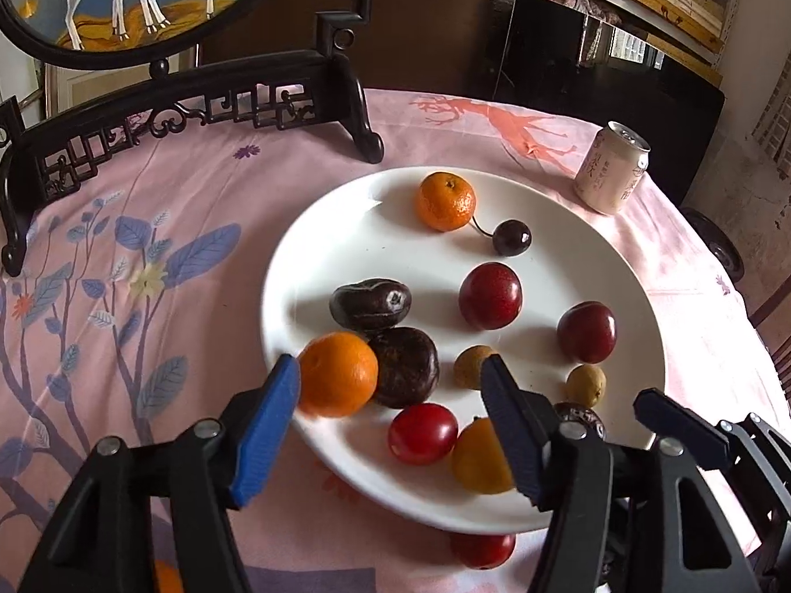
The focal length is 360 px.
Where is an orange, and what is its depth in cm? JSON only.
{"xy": [444, 201], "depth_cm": 24.7}
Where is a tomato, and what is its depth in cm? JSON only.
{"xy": [422, 432], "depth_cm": 14.1}
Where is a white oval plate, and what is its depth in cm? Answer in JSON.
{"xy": [364, 230], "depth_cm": 25.0}
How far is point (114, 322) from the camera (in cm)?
18.2
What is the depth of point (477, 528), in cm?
11.1
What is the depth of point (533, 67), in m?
0.839
